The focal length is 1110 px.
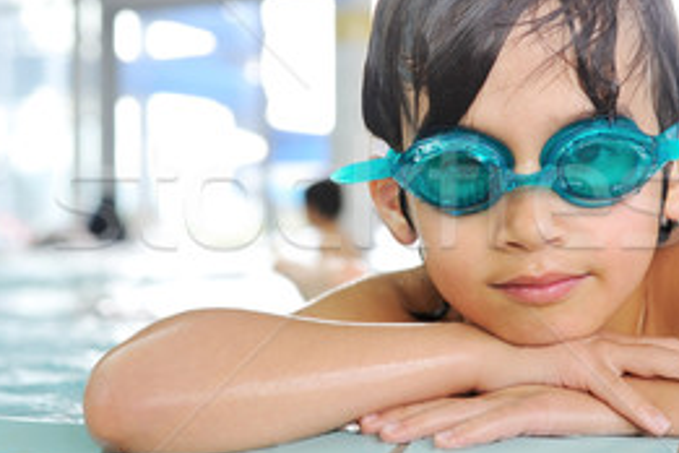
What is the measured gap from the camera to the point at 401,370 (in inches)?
48.6

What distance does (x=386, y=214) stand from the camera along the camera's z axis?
1.52m

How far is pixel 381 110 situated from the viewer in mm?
1462

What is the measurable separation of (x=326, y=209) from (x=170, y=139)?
11.2 meters

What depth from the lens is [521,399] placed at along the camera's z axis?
121 centimetres

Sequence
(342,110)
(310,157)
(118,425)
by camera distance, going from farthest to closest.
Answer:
(310,157) > (342,110) > (118,425)

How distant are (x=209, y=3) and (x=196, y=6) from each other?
186 mm

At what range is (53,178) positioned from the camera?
659 inches

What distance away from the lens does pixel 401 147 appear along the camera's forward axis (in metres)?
1.43

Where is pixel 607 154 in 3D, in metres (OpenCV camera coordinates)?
(0.31, -0.08, 1.26)

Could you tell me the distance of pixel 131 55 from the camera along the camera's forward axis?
14961 mm

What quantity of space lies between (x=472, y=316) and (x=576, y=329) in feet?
0.44

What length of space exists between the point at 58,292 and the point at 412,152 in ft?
15.3

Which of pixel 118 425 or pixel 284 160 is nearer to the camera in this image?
pixel 118 425

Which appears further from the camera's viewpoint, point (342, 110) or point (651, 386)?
point (342, 110)

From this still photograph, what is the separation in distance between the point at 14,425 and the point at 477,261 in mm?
583

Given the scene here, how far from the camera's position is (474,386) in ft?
4.23

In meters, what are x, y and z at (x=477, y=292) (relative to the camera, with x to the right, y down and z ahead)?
(0.17, 0.08, 1.34)

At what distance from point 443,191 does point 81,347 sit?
1.99 m

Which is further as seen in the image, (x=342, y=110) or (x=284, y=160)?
(x=284, y=160)

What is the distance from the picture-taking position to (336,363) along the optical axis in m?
1.21

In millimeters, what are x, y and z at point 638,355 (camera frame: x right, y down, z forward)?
(342, 147, 1251)

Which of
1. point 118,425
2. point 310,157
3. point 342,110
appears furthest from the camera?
point 310,157
